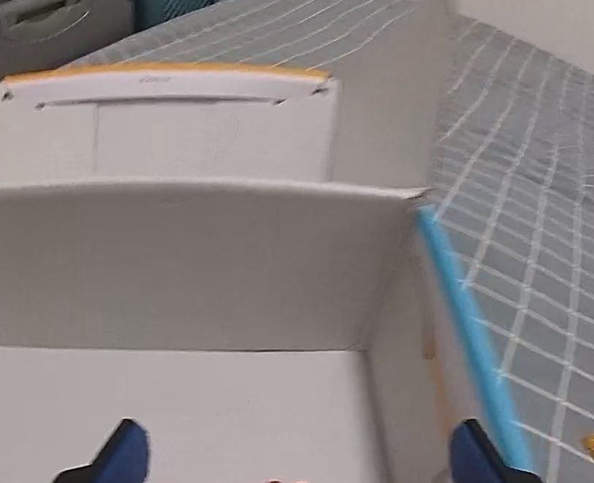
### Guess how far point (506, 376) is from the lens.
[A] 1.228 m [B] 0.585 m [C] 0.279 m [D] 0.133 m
C

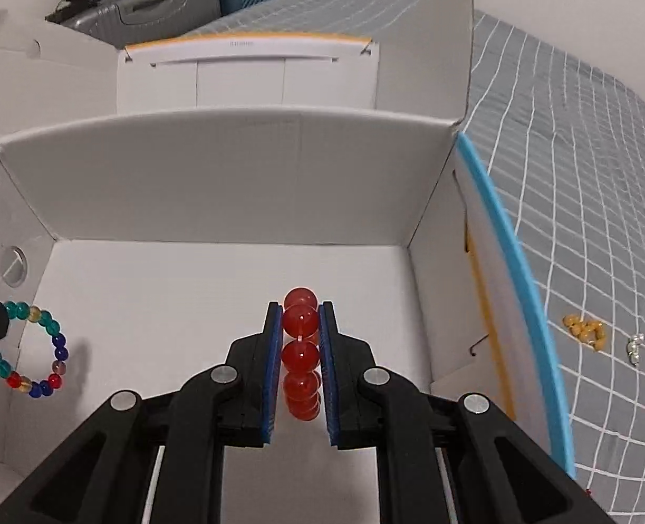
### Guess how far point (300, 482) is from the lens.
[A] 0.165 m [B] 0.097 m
A

